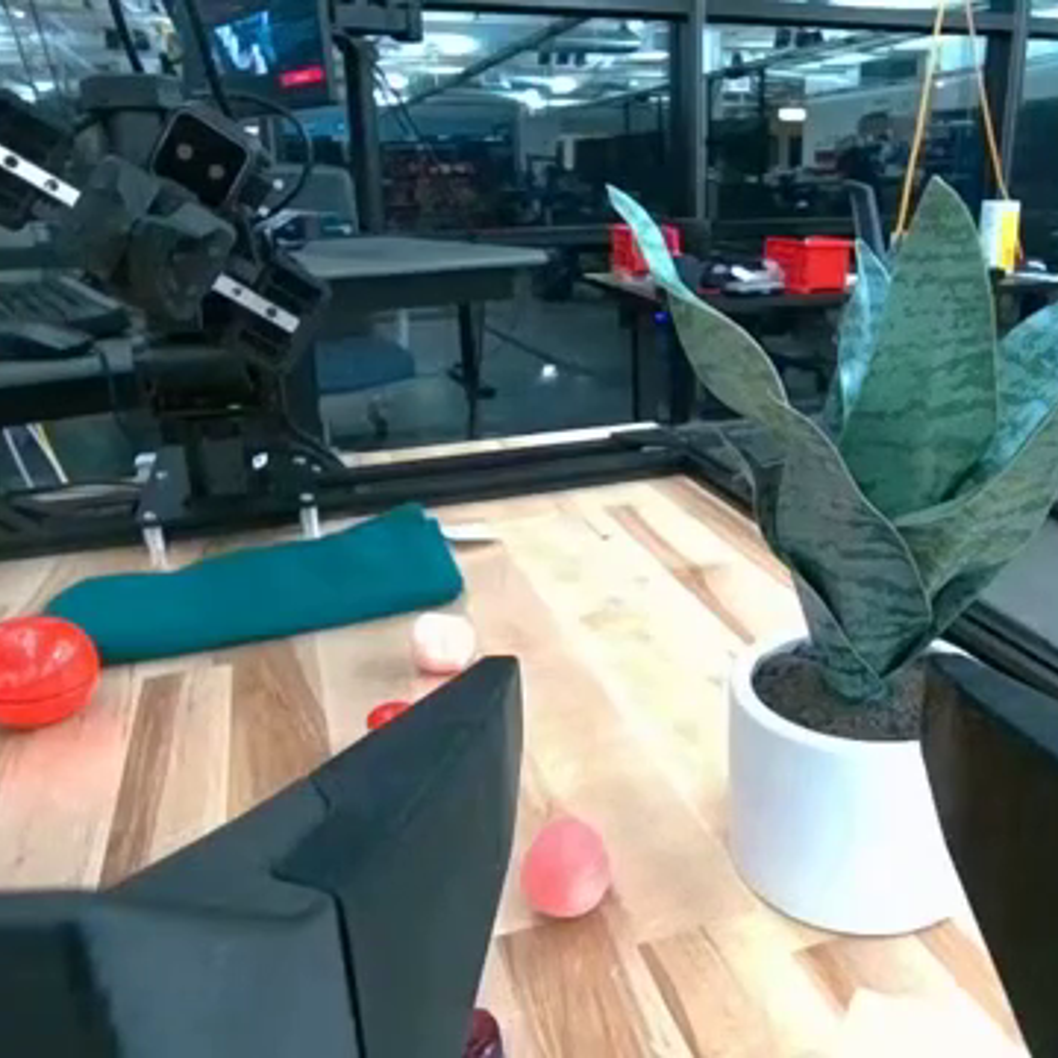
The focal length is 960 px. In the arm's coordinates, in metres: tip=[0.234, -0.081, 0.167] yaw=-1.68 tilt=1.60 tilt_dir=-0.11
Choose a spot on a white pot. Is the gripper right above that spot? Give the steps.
White pot: pixel (839, 847)
Going straight down, the gripper lands: below the picture
Gap right in the picture ≈ 0.054 m
Gap up in the picture ≈ 0.167 m
Picture right, in the arm's axes = (cos(yaw), sin(yaw)) = (cos(-1.68), sin(-1.68)) = (-0.109, -0.994)
Picture up, in the arm's axes = (-sin(yaw), cos(yaw)) = (0.994, -0.109)
Move = gap right * picture right + gap up * picture up = 0.054 * (-0.109, -0.994) + 0.167 * (0.994, -0.109) = (0.160, -0.072) m
Target = tip + move = (0.234, -0.081) + (0.160, -0.072) = (0.394, -0.153) m
Length of the move = sqrt(0.160^2 + (-0.072)^2) = 0.175 m
Lined up (within 0.02 m)? 0.175 >= 0.02, so no
